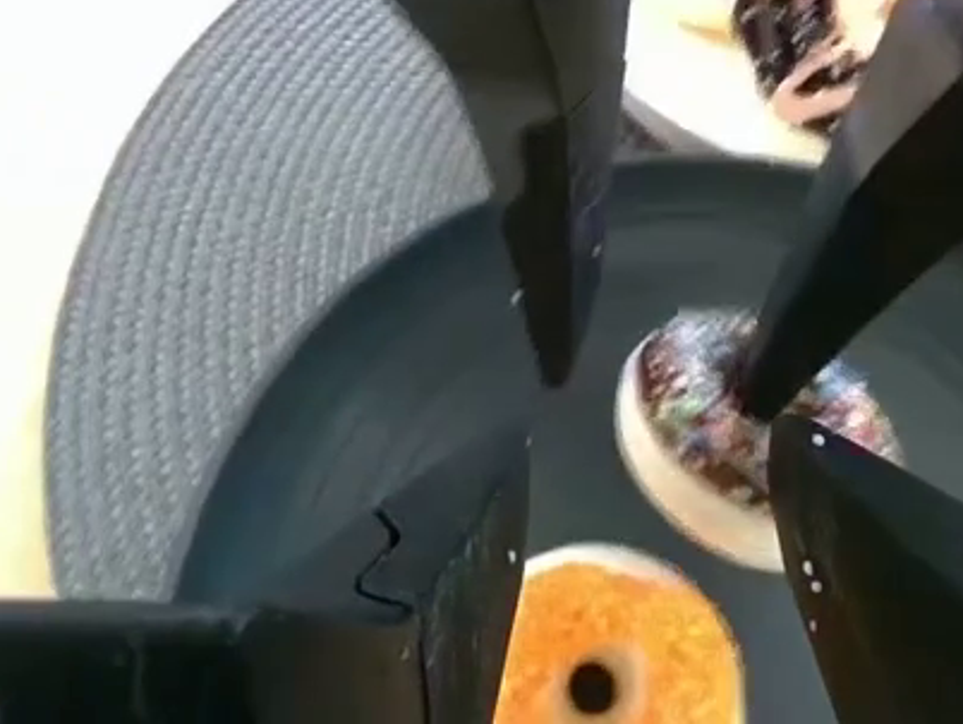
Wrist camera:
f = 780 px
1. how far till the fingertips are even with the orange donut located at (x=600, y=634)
Roughly 0.2 inches.
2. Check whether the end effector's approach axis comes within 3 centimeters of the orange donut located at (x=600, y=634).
No.
